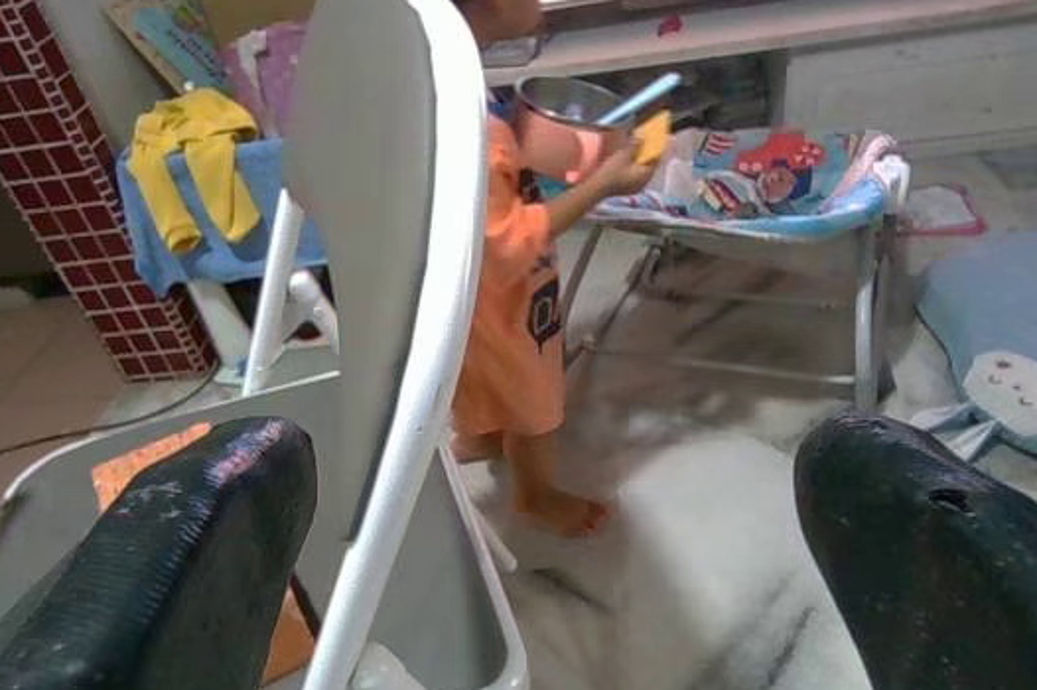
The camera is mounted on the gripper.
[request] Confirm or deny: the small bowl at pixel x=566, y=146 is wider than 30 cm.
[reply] no
